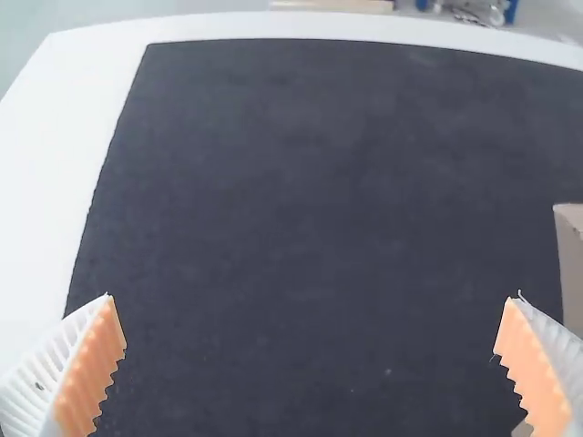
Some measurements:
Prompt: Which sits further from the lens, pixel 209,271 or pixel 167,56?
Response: pixel 167,56

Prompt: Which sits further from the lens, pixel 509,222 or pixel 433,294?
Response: pixel 509,222

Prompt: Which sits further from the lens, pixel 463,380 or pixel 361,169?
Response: pixel 361,169

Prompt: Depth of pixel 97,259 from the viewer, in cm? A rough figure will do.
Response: 46

